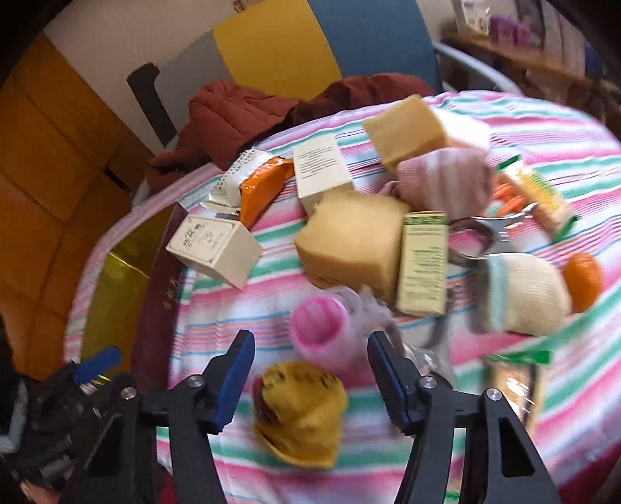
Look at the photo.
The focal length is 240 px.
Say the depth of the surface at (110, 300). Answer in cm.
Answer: Approximately 35.6 centimeters.
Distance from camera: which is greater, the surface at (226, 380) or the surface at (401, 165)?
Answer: The surface at (401, 165).
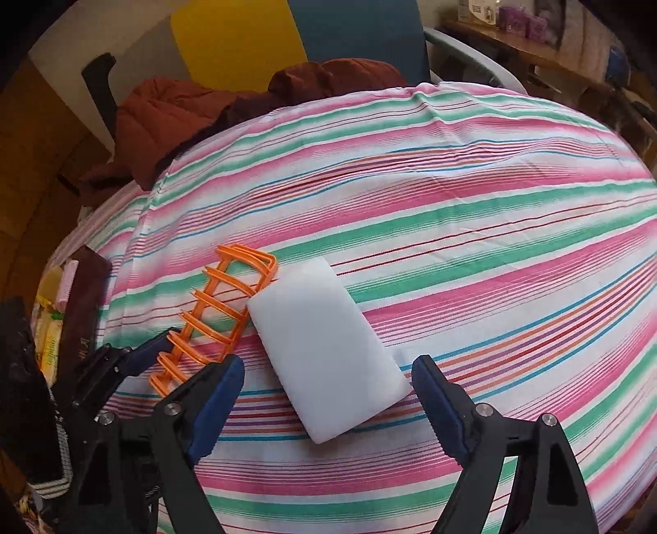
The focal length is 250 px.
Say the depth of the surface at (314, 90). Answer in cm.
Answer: Approximately 28.0 centimeters.
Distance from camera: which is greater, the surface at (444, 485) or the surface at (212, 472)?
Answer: The surface at (212, 472).
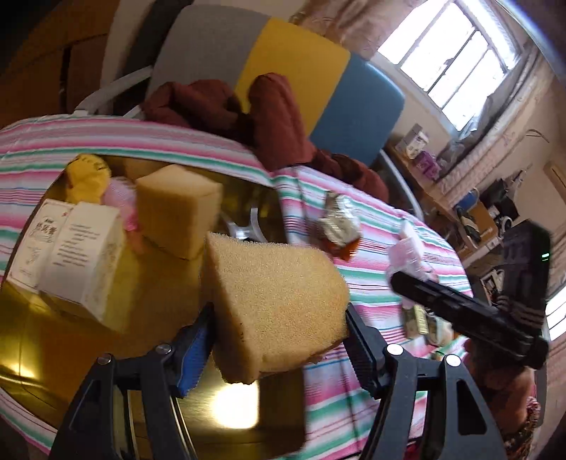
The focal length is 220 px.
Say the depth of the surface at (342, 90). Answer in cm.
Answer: Approximately 70.3 centimeters.
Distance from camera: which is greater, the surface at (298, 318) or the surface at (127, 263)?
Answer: The surface at (127, 263).
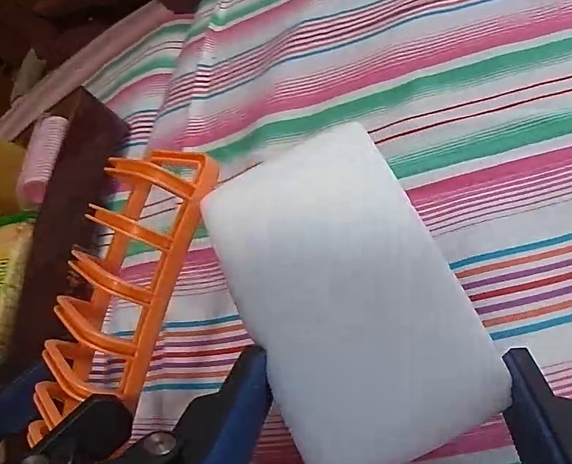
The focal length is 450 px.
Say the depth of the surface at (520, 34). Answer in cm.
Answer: Approximately 18.3 centimeters.
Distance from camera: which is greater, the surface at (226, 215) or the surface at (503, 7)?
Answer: The surface at (503, 7).
